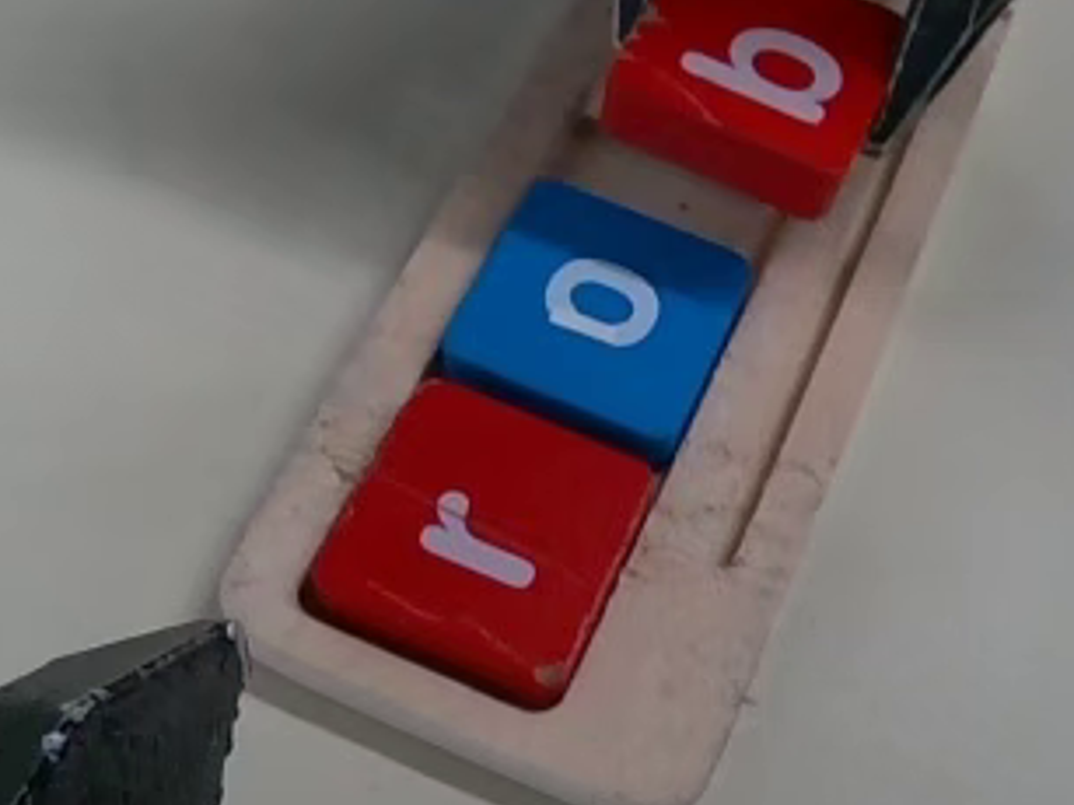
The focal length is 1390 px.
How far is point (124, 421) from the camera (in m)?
0.164
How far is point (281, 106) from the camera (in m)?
0.187
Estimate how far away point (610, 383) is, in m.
0.166
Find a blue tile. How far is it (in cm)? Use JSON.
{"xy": [596, 320], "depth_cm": 16.9}
